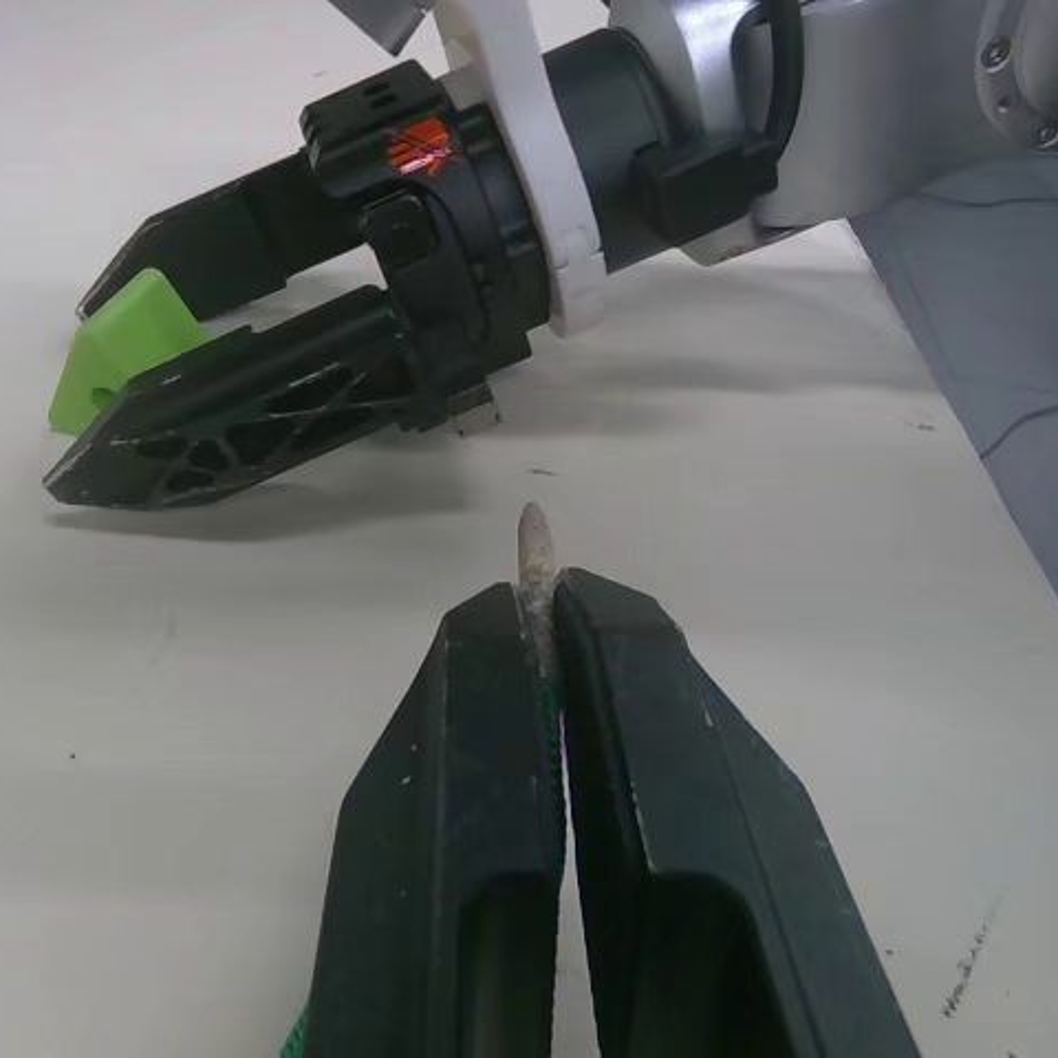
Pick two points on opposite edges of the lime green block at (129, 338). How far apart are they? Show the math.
True size ≈ 3.4 cm
Opposite edges: (54, 394), (182, 300)
Size in the image = √((182 - 54)² + (394 - 300)²) = 159 px
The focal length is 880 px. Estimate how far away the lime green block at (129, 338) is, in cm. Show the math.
Depth = focal length × true size / size in the image = 880 × 3.4 / 159 = 18.8 cm
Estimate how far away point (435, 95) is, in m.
0.158
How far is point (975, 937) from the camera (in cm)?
12.3
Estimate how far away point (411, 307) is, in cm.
15.9
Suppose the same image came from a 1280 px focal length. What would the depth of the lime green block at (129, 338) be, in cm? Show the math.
Depth = focal length × true size / size in the image = 1280 × 3.4 / 159 = 27.4 cm
